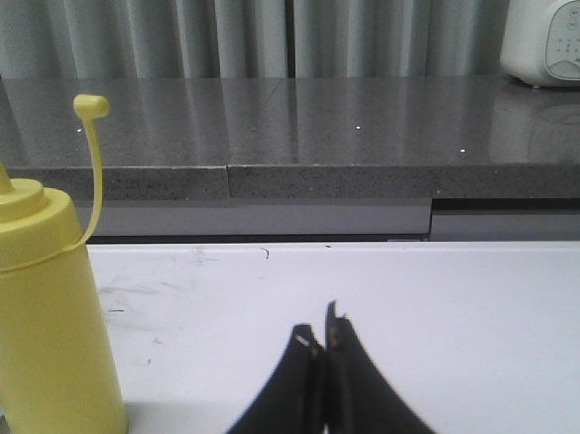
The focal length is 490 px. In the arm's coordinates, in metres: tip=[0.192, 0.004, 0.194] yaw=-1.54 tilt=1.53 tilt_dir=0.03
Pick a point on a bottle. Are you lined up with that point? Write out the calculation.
Bottle: at (60, 393)
Going straight down, the gripper lands: below the image
Offset right in the image ≈ -0.148 m
Offset up in the image ≈ 0.117 m
Image right, in the arm's axes = (cos(yaw), sin(yaw)) = (cos(-1.54), sin(-1.54)) = (0.031, -1.000)
Image up, in the arm's axes = (-sin(yaw), cos(yaw)) = (1.000, 0.031)
Move = offset right × image right + offset up × image up = -0.148 × (0.031, -1.000) + 0.117 × (1.000, 0.031) = (0.112, 0.152) m
Goal = tip + move = (0.192, 0.004) + (0.112, 0.152) = (0.304, 0.156) m
Distance to move = √(0.112² + 0.152²) = 0.189 m
Lined up (within 0.02 m)? 0.189 ≥ 0.02, so no
